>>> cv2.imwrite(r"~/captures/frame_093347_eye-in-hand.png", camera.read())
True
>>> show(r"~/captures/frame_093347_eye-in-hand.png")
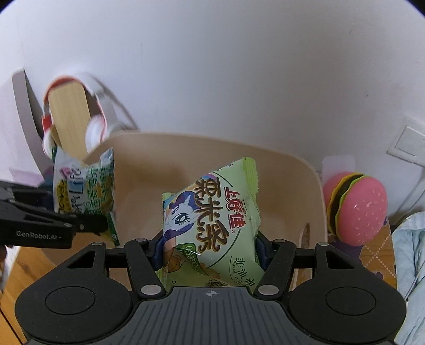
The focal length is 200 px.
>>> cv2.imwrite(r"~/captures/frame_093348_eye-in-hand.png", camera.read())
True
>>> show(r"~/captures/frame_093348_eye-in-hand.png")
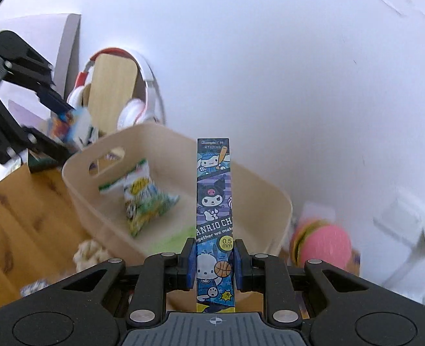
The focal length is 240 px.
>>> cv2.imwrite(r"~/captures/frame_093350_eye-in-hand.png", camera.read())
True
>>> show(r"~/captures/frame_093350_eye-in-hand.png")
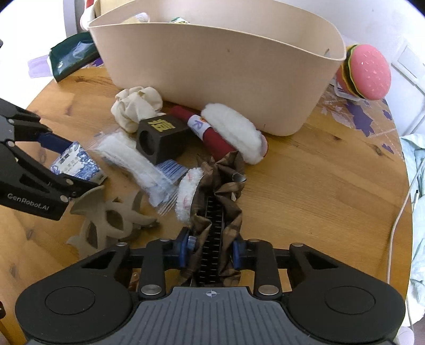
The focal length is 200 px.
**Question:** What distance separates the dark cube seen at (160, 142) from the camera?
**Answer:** Roughly 0.164 meters

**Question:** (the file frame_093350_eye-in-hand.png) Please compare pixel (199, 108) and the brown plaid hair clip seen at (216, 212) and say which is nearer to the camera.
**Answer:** The brown plaid hair clip seen at (216, 212)

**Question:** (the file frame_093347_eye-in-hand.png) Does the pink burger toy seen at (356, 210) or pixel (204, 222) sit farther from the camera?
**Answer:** The pink burger toy seen at (356, 210)

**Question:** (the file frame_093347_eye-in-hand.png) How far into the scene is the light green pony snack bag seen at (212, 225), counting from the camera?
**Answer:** Roughly 0.101 meters

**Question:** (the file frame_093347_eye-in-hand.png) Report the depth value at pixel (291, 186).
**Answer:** Roughly 0.249 meters

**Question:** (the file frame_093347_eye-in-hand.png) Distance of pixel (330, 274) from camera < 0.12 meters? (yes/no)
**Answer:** Yes

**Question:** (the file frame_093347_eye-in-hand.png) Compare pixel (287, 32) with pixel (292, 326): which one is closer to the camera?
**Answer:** Pixel (292, 326)

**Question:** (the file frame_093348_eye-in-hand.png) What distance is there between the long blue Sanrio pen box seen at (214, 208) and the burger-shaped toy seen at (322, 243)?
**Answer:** Roughly 0.258 meters

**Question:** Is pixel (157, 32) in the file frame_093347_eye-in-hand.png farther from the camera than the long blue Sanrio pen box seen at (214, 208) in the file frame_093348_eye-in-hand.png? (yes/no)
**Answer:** Yes

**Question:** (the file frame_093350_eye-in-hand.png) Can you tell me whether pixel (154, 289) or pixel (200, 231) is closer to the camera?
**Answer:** Pixel (154, 289)

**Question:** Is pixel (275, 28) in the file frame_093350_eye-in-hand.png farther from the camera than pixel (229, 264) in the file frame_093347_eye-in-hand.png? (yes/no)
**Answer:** Yes

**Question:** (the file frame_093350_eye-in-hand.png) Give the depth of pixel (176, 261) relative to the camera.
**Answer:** Roughly 0.092 meters

